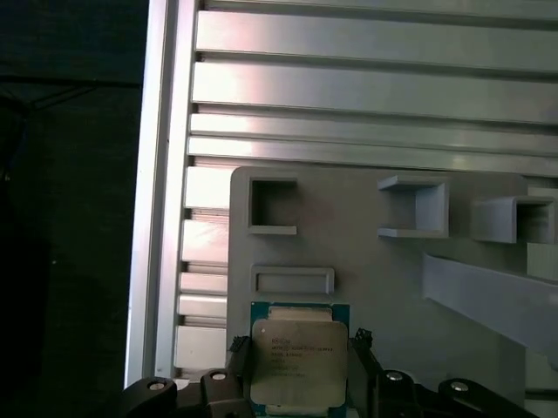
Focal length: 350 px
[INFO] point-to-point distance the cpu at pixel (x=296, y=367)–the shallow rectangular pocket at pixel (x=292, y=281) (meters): 0.089
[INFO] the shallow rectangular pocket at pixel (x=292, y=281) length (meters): 0.056
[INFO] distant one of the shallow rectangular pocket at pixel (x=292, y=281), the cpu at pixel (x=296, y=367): shallow rectangular pocket
